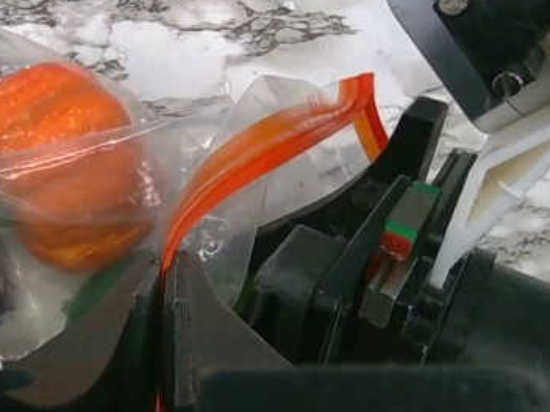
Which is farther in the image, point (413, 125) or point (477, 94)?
point (413, 125)

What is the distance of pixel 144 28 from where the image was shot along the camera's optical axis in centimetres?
28.7

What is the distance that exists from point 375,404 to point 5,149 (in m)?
0.195

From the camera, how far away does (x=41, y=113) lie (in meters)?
0.207

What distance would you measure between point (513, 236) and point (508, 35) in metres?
0.219

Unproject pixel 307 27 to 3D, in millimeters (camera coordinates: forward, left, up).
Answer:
(314, -16, 91)

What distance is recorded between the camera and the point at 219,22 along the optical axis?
0.984 ft

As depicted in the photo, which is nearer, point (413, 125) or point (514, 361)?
point (514, 361)

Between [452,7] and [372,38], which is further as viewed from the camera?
[372,38]

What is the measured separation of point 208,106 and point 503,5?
0.182m

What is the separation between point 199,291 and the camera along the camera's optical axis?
113mm

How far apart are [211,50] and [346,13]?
0.077 m

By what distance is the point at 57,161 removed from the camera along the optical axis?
202 millimetres

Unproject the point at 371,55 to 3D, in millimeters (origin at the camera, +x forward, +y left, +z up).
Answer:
(323, -49, 78)

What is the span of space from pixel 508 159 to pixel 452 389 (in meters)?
0.110

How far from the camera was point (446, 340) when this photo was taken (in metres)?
0.144

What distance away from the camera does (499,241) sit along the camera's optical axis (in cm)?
32.2

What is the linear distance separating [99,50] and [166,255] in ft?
0.581

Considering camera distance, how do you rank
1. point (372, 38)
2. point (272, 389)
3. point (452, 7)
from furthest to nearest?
point (372, 38), point (452, 7), point (272, 389)

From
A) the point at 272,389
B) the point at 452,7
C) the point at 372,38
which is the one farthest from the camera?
the point at 372,38

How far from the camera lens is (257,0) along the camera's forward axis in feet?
1.014

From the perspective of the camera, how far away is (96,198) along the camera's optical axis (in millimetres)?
202

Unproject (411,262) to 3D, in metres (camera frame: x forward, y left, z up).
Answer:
(0.140, -0.030, -0.012)
